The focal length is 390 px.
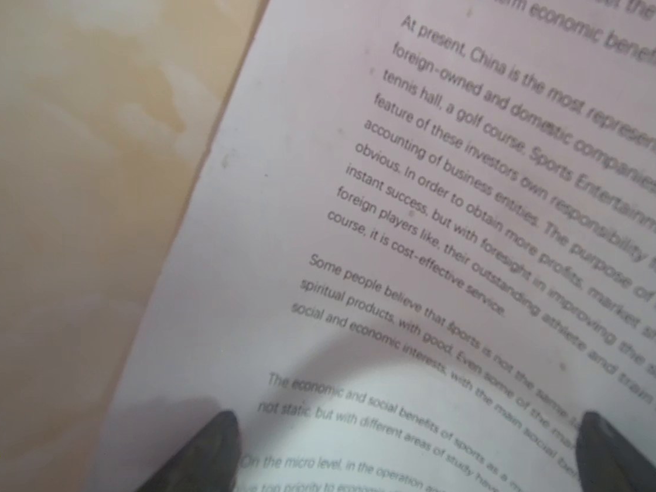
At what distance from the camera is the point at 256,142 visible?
10.1cm

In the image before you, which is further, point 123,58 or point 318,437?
point 318,437

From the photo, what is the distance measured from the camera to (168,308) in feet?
0.318

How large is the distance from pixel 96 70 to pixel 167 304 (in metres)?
0.047

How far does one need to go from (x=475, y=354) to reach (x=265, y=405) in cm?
5.6

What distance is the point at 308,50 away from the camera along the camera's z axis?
0.101 metres

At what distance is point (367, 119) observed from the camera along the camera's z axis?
0.336ft

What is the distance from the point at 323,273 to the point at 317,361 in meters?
0.022

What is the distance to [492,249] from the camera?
0.308ft

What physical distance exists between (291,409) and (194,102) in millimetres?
75

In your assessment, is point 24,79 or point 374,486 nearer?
point 24,79

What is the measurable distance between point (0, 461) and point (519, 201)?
0.367ft

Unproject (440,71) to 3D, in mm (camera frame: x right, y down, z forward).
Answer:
(28, -41, 91)

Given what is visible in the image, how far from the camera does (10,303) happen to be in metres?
0.085

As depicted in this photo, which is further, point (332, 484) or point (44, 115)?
point (332, 484)

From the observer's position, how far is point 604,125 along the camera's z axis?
7.3 cm

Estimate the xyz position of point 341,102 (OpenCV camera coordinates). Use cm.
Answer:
(0.4, -3.5, 10.3)

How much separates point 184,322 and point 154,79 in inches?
1.96

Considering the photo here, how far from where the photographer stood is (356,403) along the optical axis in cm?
11.4

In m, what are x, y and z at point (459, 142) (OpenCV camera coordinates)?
(0.033, -0.024, 0.093)

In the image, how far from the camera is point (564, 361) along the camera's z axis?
0.293ft
